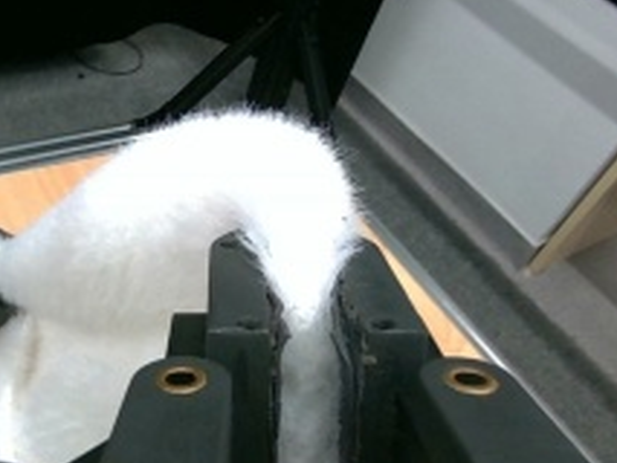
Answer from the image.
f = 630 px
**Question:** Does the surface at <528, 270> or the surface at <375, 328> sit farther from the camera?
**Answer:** The surface at <528, 270>.

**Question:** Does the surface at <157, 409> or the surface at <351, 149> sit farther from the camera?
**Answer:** The surface at <351, 149>.

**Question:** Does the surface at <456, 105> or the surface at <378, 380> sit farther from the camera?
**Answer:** The surface at <456, 105>.

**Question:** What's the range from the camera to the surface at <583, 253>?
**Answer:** Approximately 1.69 metres.

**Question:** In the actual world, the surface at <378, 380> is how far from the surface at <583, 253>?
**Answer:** Approximately 1.75 metres.

